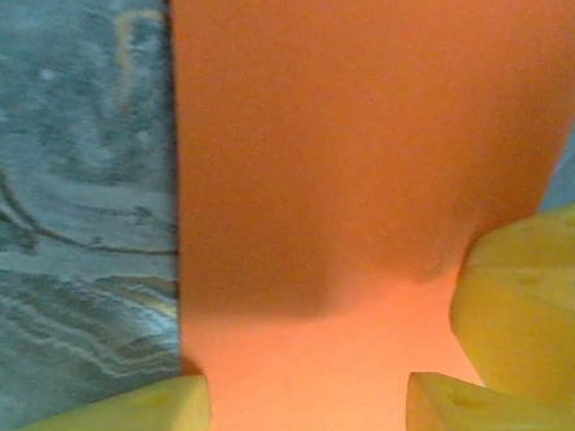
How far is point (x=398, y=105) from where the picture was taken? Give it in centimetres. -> 8.9 cm.
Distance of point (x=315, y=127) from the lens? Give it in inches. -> 3.2 in.
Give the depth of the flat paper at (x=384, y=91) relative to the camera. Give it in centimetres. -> 8.5 cm.
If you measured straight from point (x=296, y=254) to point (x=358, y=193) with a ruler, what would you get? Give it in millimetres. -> 16 mm.
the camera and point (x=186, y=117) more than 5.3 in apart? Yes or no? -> No.
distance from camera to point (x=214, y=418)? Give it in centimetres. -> 9.9 cm.
